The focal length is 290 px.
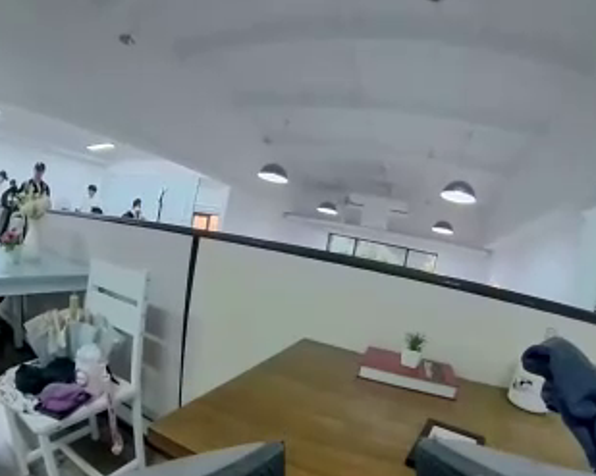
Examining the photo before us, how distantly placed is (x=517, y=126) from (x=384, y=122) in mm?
1945

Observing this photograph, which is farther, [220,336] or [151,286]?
[151,286]

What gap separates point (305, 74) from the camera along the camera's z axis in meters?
3.97

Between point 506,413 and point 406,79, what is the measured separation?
398.0 centimetres

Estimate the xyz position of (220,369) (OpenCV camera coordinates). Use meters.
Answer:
(-0.300, 0.472, 1.003)

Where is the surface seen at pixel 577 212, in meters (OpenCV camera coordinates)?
(3.187, -0.477, 2.496)

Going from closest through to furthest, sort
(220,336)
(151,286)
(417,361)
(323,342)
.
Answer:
(417,361)
(323,342)
(220,336)
(151,286)

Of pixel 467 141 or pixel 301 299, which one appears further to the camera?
pixel 467 141

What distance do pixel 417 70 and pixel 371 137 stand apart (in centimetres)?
167.3

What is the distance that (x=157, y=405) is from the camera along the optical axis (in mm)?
1130

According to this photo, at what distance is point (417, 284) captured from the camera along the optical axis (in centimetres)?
77.4

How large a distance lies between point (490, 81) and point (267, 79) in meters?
3.00

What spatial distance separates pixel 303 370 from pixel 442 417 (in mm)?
330

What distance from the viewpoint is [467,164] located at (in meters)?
4.52

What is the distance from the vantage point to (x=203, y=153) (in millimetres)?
5077

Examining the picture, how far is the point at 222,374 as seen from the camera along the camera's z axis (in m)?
1.00

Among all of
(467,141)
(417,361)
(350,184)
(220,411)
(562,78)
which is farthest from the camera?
(350,184)

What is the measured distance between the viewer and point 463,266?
202.83 inches

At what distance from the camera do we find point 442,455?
0.201ft

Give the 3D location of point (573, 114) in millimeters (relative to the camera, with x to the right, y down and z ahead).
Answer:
(3051, -1650, 2446)

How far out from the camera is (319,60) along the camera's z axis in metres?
3.66

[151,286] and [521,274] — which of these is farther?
[521,274]

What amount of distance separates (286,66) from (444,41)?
2.05m
